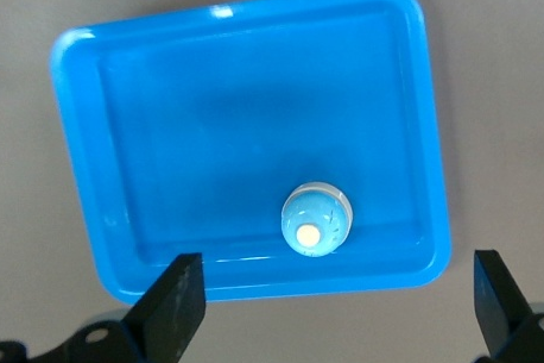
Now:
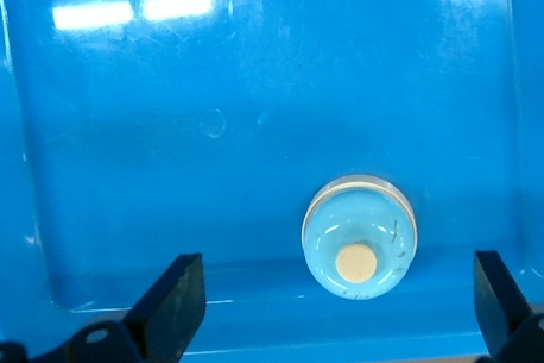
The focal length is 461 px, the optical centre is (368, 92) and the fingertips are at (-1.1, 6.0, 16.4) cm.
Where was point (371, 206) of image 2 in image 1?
[317, 202]
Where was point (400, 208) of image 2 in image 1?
[337, 202]
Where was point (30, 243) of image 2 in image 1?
[123, 223]
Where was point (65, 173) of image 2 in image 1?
[142, 180]
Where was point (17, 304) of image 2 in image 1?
[121, 259]
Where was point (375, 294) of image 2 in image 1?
[323, 253]
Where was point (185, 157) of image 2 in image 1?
[212, 171]
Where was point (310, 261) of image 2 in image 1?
[284, 233]
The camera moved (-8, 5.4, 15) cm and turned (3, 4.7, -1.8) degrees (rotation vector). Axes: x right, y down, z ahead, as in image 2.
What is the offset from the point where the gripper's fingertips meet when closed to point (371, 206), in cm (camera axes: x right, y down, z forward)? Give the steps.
Match in image 1: (317, 202)
Lens distortion: small
With the camera's turn undone = (317, 202) rotated by (-3, -4.7, 1.8) degrees = (273, 227)
Disparity in x = 273 - 371 = -98 px
Pixels from centre = 273 - 368 = -95 px
Depth = (focal length * move right - pixels from centre * move ahead) / disparity = (461 * (-8) - (-95) * 15) / (-98) = (-3688 - (-1425)) / (-98) = -2263 / (-98) = 23.1 cm
Right of the camera = (x - centre x) * depth / focal length = (371 - 368) * 23.1 / 461 = 0.2 cm
Down from the camera = (y - centre y) * depth / focal length = (206 - 92) * 23.1 / 461 = 5.7 cm
From the fingertips = (right, down, depth) - fingertips = (0.2, 5.7, 23.1) - (-1.1, 6.0, 16.4) = (1.3, -0.3, 6.7) cm
Would the fingertips close on that exact spot? no
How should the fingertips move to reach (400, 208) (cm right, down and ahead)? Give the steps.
Match in image 1: (337, 202)
Lens distortion: small
With the camera's turn undone = (337, 202) rotated by (-3, -4.7, 1.8) degrees = (294, 227)
Disparity in x = 294 - 400 = -106 px
Pixels from centre = 294 - 368 = -74 px
Depth = (focal length * move right - pixels from centre * move ahead) / disparity = (461 * (-8) - (-74) * 15) / (-106) = (-3688 - (-1110)) / (-106) = -2578 / (-106) = 24.3 cm
Right of the camera = (x - centre x) * depth / focal length = (400 - 368) * 24.3 / 461 = 1.7 cm
Down from the camera = (y - centre y) * depth / focal length = (208 - 92) * 24.3 / 461 = 6.1 cm
From the fingertips = (right, down, depth) - fingertips = (1.7, 6.1, 24.3) - (-1.1, 6.0, 16.4) = (2.8, 0.1, 7.9) cm
Would the fingertips close on that exact spot? no
